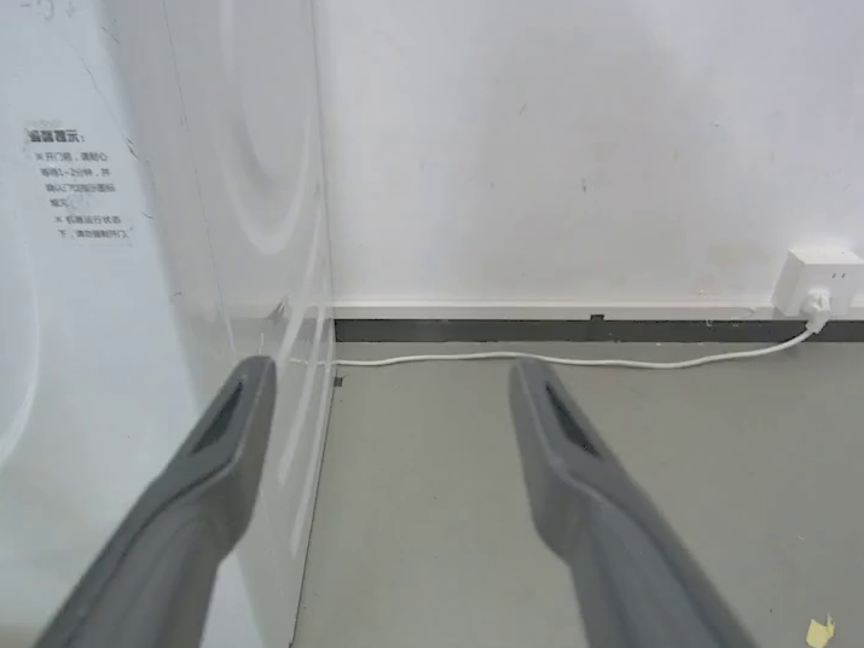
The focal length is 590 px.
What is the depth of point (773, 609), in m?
0.57
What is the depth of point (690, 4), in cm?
65.0
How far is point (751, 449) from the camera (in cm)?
73.3
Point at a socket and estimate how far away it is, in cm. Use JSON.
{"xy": [818, 268], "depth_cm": 80.0}
